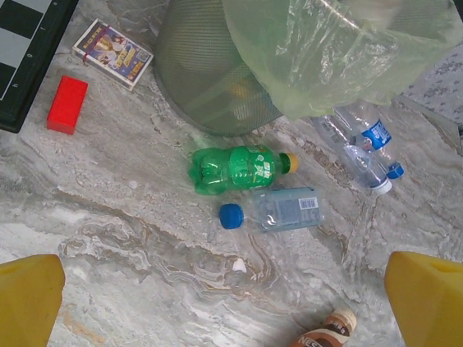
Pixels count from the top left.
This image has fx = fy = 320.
Operator: To push the blue-capped bottle at (372, 135) away from the green bottle at (242, 166), which side of the blue-capped bottle at (372, 135) does my hand go on, left or right, from the camera's view?
1. left
2. right
Robot: 1.
Operator: If a crop mistakenly cut the red block at (67, 104) out of the photo, which half was removed, right or left?
1. right
2. left
Robot: 2.
Operator: Looking at a transparency of this image from its reverse side, is the blue-capped bottle at (372, 135) to the left or right?
1. right
2. left
Robot: 2.
Operator: Sweeping your eyes across the image from right to left, which do you reach first, the red block at (67, 104) or the blue cap at (231, 213)?
1. the blue cap
2. the red block
Robot: 1.
Operator: On the horizontal interval spanning the centers of the brown bottle at (337, 328) and the blue cap at (231, 213), which end, right or left, is the brown bottle at (337, 328) at?
1. left
2. right
Robot: 2.
Operator: To hold on to the brown bottle at (337, 328) for as long as possible while panning, which way should the camera go, left or right?
1. right
2. left
Robot: 1.
